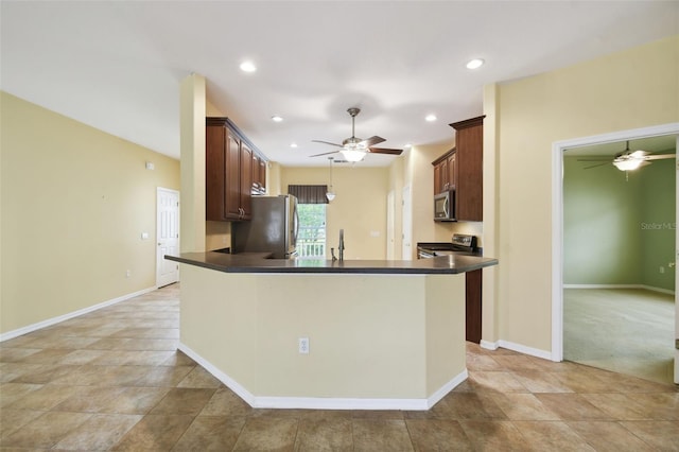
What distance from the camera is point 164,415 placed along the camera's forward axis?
202 cm

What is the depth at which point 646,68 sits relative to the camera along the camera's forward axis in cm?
245

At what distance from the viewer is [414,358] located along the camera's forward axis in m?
2.07

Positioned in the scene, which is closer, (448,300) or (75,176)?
(448,300)

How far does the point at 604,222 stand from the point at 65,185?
9.44 metres

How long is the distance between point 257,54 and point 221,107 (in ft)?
4.53

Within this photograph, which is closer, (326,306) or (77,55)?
(326,306)

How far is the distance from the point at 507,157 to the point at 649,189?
4.96 metres

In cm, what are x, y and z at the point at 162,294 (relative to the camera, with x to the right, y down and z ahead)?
(-341, 132, 555)

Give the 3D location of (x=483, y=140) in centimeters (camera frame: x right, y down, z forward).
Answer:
(162, -96, 325)

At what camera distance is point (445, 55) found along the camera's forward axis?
2.61 meters

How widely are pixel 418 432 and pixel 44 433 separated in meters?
2.40

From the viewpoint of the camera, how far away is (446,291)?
7.41 feet

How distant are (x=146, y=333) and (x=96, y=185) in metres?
2.61

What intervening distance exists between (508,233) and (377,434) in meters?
2.36

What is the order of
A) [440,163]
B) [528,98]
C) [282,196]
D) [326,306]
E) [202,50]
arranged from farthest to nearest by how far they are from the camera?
[440,163] → [282,196] → [528,98] → [202,50] → [326,306]

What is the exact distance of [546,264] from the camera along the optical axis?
288 centimetres

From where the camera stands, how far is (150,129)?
4.52 metres

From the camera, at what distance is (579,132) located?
274cm

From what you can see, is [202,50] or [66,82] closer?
[202,50]

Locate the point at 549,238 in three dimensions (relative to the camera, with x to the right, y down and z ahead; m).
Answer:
(2.09, 0.12, 2.87)

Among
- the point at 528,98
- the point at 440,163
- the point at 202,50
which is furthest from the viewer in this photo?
the point at 440,163

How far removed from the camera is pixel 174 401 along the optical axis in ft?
7.16
